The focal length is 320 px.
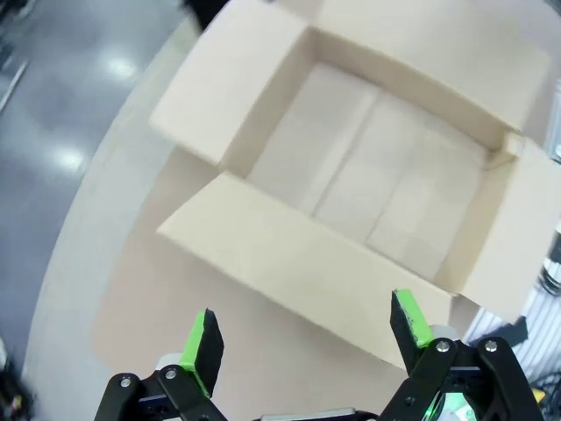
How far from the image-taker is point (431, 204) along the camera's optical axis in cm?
46.7

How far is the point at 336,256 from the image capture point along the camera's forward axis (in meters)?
0.365

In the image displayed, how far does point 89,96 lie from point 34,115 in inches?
24.43

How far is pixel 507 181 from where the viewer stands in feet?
1.171

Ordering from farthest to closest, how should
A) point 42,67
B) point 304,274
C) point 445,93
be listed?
point 42,67, point 445,93, point 304,274

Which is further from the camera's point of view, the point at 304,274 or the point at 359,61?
the point at 359,61

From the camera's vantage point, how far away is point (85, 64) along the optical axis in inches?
64.93

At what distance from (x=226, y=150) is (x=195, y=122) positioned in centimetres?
5.9

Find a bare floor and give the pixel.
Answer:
(96, 96)

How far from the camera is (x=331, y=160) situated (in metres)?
0.495

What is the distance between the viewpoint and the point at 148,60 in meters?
1.561

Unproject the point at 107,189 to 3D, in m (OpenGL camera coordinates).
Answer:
(-0.974, 0.193, -1.539)

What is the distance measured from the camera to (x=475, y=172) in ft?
1.498

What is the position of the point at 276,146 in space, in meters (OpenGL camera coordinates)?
(-0.014, 0.129, -0.510)

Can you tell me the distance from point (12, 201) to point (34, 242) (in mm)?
454

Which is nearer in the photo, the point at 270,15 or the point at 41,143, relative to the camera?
the point at 270,15

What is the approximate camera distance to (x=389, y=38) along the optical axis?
15.34 inches

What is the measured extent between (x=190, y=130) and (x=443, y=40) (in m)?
0.395
